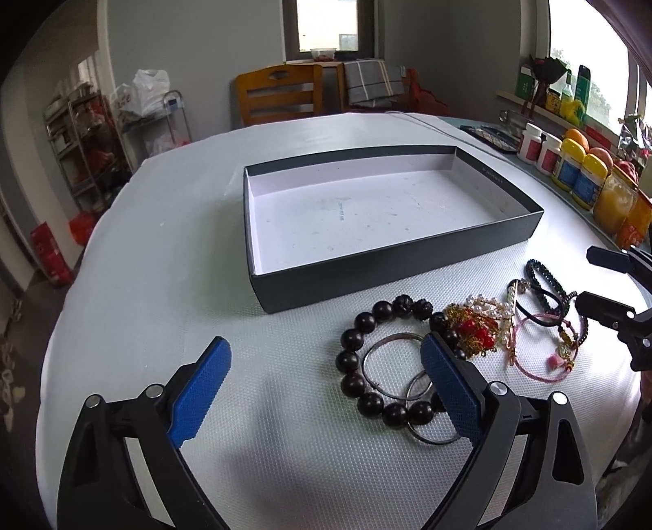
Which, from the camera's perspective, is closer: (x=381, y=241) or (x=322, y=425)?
(x=322, y=425)

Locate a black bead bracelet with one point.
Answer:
[359, 383]

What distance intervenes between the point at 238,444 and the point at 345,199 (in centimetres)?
24.5

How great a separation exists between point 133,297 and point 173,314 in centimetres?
6.3

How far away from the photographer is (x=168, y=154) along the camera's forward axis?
1.507ft

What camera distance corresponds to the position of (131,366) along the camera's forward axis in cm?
14.1

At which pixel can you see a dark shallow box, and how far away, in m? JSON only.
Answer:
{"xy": [389, 277], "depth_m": 0.182}

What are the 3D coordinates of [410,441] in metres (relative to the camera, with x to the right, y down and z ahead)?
(0.047, 0.096, 0.111)

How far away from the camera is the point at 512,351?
0.446 ft

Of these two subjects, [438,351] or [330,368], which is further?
[330,368]

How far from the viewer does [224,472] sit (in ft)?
0.326

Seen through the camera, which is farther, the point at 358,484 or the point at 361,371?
the point at 361,371

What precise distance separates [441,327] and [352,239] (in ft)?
0.358

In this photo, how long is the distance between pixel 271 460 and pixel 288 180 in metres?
0.270

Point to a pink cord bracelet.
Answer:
(542, 367)

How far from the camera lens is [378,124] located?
49.2 centimetres

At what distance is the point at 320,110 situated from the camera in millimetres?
1044

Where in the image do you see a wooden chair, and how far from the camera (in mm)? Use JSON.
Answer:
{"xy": [277, 97], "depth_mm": 997}

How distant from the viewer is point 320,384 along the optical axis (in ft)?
0.456

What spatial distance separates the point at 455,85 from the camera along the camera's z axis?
917mm

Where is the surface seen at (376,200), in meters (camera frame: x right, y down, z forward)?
(0.055, -0.075, 0.264)
